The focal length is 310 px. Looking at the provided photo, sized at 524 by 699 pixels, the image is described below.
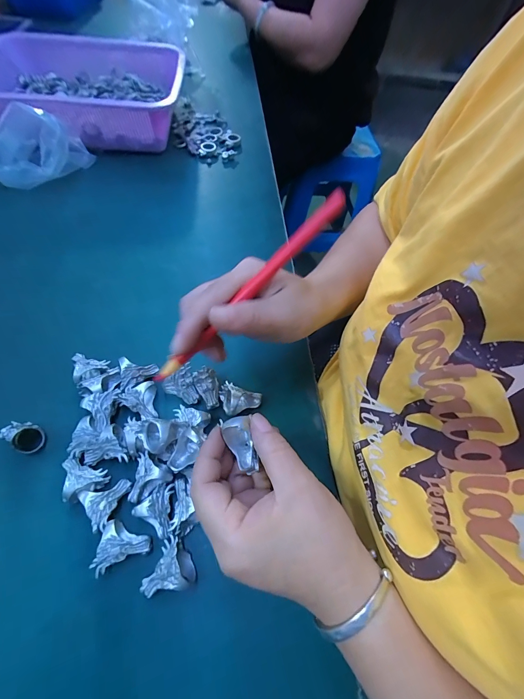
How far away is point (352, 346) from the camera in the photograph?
9.21 inches

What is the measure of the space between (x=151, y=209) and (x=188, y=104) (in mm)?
275

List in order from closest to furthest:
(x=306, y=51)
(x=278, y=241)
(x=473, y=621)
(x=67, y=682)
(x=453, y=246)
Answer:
(x=473, y=621) → (x=453, y=246) → (x=67, y=682) → (x=278, y=241) → (x=306, y=51)

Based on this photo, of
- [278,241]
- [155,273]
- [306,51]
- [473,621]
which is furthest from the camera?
[306,51]

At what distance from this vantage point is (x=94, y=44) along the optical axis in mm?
498

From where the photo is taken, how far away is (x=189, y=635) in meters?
0.217

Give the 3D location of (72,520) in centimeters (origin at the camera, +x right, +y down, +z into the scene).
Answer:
(-14.9, 13.5, 24.2)

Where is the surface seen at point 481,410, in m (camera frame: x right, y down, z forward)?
(0.103, 0.028, 0.144)

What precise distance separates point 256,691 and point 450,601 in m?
0.162

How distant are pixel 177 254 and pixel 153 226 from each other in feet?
0.181

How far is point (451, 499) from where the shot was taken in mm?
146

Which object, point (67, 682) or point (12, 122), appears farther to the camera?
point (12, 122)

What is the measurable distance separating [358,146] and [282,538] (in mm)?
1114

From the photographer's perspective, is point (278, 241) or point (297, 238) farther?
point (278, 241)

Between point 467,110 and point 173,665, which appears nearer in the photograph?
point 467,110

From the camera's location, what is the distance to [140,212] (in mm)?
414

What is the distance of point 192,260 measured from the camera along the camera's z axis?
398 millimetres

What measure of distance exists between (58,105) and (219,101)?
26.8 centimetres

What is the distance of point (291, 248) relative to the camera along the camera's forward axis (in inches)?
7.88

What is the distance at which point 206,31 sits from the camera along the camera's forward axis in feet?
1.824

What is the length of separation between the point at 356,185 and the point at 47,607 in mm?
1236

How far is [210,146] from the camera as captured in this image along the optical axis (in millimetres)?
501

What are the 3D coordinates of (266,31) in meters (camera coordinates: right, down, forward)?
(0.009, -0.618, 0.597)
